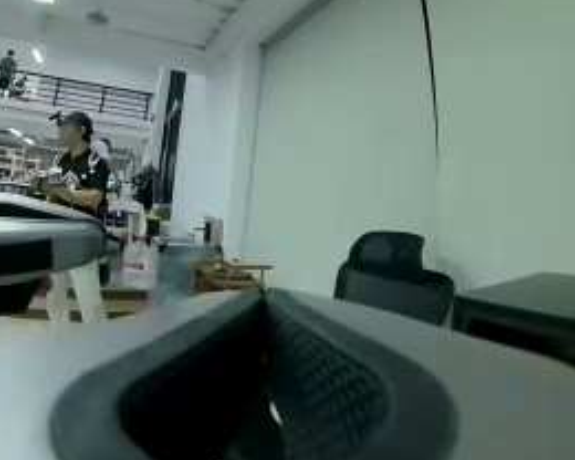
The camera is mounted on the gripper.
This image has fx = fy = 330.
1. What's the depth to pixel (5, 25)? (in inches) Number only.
90.7
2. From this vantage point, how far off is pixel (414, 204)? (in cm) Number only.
142.3
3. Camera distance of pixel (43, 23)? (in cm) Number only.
254.5
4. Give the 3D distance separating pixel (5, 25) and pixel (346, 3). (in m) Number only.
3.400
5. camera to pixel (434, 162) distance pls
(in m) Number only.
1.320
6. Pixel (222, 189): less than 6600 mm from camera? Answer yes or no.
yes
